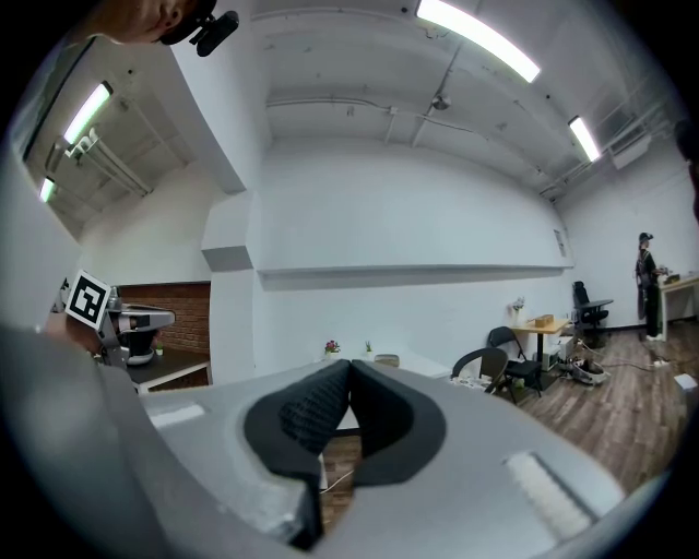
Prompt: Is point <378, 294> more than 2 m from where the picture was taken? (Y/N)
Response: N

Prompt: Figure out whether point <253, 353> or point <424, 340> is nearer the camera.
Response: point <253, 353>

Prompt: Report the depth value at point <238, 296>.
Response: 1.13 m

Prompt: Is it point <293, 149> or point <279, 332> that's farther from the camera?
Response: point <293, 149>

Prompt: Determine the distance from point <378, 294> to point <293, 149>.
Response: 1.83 m

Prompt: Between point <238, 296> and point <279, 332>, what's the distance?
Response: 0.44 m

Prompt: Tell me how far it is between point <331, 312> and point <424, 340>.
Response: 0.89 m

